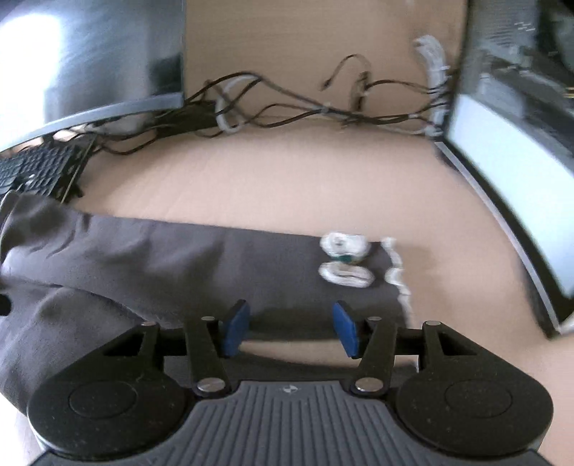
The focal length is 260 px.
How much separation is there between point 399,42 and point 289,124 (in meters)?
0.251

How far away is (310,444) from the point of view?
0.038 m

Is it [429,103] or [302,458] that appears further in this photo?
[429,103]

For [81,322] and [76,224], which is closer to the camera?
[81,322]

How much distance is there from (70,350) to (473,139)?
0.508 m

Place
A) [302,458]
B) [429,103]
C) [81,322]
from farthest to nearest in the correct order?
[429,103]
[81,322]
[302,458]

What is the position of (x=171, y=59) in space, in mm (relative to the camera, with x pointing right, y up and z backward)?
(-116, 176, -209)

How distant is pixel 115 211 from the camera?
10.21 inches

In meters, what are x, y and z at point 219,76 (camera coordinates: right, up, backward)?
(-0.118, 0.276, -0.401)

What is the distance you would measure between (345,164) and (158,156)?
0.268 meters

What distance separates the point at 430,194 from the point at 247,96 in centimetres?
34.2

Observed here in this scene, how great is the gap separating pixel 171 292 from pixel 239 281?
0.050m

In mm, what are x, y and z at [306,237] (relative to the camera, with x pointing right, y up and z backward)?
(16, -4, -224)

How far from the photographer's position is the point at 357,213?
0.265 metres

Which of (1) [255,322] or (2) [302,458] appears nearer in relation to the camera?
(2) [302,458]

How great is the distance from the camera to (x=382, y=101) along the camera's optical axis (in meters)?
0.407

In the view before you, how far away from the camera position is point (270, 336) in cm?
16.3

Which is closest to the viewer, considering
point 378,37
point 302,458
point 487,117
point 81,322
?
point 302,458

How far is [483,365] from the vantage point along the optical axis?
52mm

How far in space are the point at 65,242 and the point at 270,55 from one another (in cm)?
40.1

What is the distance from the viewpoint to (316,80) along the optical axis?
40.1 centimetres

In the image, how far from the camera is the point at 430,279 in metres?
0.205

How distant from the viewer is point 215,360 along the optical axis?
0.066 m
